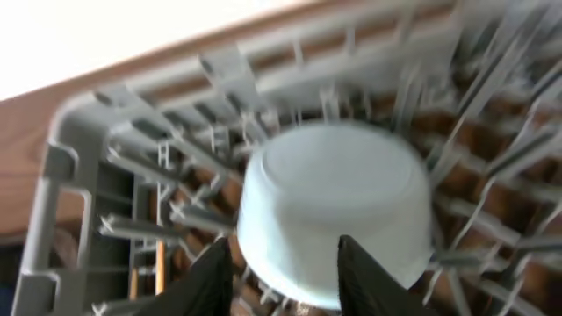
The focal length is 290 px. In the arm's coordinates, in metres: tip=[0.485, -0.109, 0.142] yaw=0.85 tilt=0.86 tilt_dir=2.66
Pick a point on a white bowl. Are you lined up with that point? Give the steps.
White bowl: pixel (336, 183)
Where the gripper would land, going straight down: (300, 265)
Gap right in the picture ≈ 0.019 m
Gap up in the picture ≈ 0.038 m
Picture right, in the arm's axes = (cos(yaw), sin(yaw)) = (cos(0.85), sin(0.85)) = (0.660, 0.751)
Picture up, in the arm's axes = (-sin(yaw), cos(yaw)) = (-0.751, 0.660)
Move = gap right * picture right + gap up * picture up = 0.019 * (0.660, 0.751) + 0.038 * (-0.751, 0.660) = (-0.016, 0.039) m
New position = tip + move = (0.485, -0.109) + (-0.016, 0.039) = (0.469, -0.070) m
Distance to move = sqrt((-0.016)^2 + 0.039^2) = 0.042 m
Lined up (within 0.02 m)? 0.042 >= 0.02, so no
